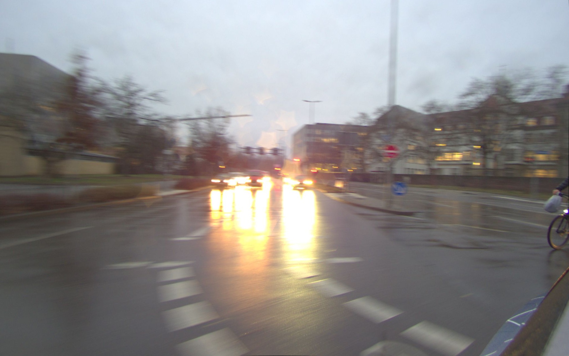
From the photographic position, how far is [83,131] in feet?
39.5

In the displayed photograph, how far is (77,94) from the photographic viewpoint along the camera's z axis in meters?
12.6

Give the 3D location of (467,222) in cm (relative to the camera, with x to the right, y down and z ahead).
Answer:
(592, 146, 932)

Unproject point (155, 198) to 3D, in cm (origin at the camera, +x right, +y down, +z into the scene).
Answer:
(-782, 145, 1833)

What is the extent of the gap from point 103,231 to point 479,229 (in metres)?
10.1

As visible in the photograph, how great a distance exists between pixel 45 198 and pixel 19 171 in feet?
87.7

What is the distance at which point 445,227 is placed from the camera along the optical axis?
8.38 meters

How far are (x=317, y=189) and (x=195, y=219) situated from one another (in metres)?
18.8

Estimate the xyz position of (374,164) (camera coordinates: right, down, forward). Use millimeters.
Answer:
(24380, -2640, 76586)

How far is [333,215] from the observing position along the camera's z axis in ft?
35.5

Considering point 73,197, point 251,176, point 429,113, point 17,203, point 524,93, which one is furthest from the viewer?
point 429,113

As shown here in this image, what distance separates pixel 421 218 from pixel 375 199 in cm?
570

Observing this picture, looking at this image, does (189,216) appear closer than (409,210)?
Yes

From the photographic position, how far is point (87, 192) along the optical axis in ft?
45.5

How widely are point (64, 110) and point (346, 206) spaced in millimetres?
12741

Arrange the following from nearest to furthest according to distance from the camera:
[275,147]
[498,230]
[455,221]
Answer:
[498,230]
[455,221]
[275,147]

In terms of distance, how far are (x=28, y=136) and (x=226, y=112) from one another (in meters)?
14.1

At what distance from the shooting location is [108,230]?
297 inches

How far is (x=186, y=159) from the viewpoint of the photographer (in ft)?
220

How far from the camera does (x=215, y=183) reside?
29.3 meters

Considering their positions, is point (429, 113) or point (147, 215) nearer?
point (147, 215)

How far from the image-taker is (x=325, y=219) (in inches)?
387

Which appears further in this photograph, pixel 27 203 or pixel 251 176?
pixel 251 176
